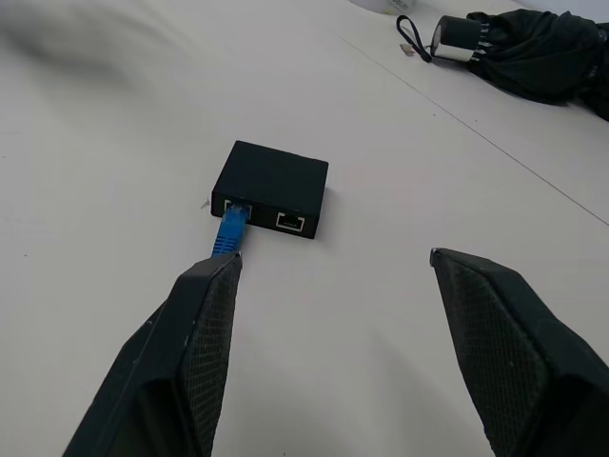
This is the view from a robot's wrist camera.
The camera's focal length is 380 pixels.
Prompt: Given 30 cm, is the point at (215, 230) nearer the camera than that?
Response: Yes.

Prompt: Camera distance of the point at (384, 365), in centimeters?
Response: It's 13.9 cm away.

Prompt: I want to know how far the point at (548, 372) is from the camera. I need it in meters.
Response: The camera is 0.058 m from the point at (548, 372).

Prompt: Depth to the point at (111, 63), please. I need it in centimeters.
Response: Estimated at 26.8 cm.

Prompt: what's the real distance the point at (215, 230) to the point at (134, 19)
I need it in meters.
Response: Close to 0.247 m.

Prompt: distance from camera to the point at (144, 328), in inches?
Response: I'd estimate 2.6 in.

